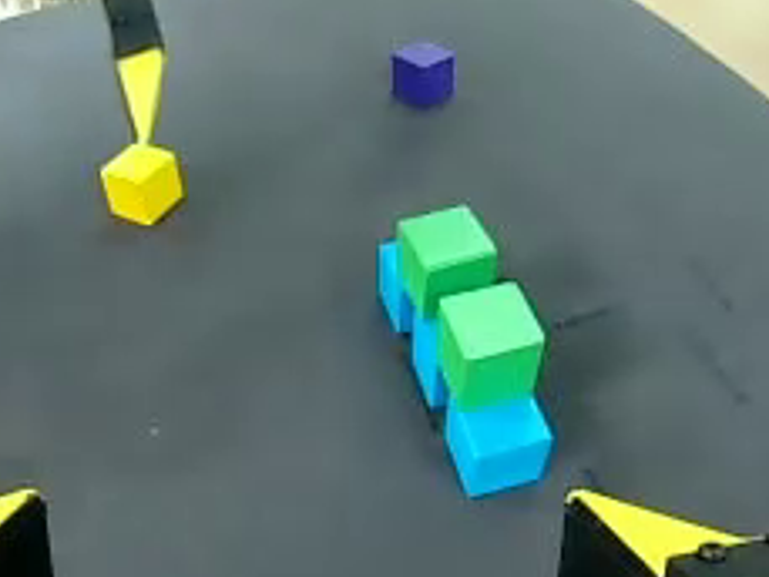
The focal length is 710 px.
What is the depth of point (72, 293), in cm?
34.4
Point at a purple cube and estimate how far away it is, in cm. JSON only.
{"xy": [424, 68], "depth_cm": 43.7}
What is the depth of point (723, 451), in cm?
25.1
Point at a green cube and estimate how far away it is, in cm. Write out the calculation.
Pixel: (491, 347)
Opposite edges: (477, 289), (504, 400)
Span in pixels = sqrt((504 - 477)^2 + (400 - 289)^2) = 114 px
True span ≈ 4.0 cm
Distance = focal length * true span / span in pixels = 710 * 4.0 / 114 = 24.9 cm
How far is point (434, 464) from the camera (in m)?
0.261
